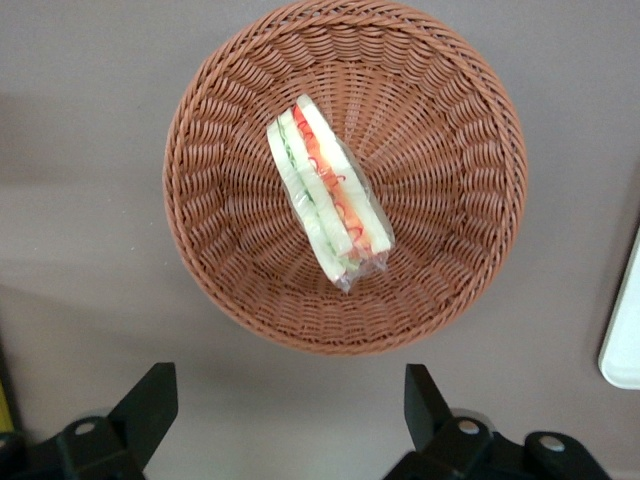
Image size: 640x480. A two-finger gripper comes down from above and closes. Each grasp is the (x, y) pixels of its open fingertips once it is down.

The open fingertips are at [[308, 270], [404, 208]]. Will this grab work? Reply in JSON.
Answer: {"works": true}

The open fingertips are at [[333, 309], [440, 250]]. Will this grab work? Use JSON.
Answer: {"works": false, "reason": "misses"}

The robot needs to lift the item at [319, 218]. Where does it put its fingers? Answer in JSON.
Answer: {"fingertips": [[297, 242], [388, 194]]}

